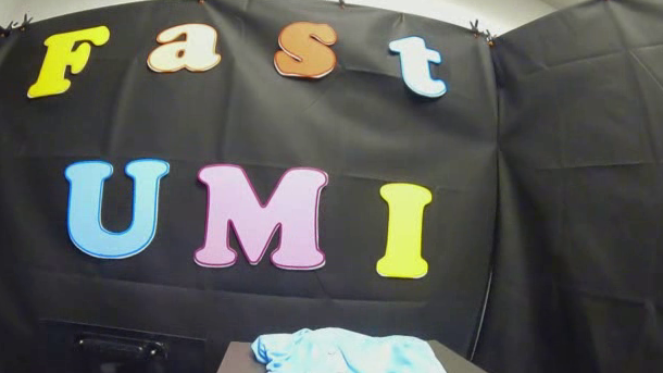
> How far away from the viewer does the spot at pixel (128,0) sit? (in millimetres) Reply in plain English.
The spot at pixel (128,0) appears at a camera distance of 989 mm.
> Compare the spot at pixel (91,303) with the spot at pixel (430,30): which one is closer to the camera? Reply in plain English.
Looking at the spot at pixel (91,303) and the spot at pixel (430,30), what sits nearer the lens is the spot at pixel (91,303).
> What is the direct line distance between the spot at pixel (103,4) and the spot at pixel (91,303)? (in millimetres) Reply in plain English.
The straight-line distance between the spot at pixel (103,4) and the spot at pixel (91,303) is 1218 mm.
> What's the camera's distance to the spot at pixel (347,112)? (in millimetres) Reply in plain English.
The camera is separated from the spot at pixel (347,112) by 1026 mm.
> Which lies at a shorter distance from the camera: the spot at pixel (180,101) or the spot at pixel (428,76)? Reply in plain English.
Of the spot at pixel (180,101) and the spot at pixel (428,76), nearest the camera position is the spot at pixel (180,101).
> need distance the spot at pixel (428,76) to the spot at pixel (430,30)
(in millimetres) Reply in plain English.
Taking depth into account, the spot at pixel (428,76) and the spot at pixel (430,30) are 244 mm apart.
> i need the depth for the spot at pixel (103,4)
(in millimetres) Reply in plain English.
Looking through the camera, the spot at pixel (103,4) is about 967 mm away.
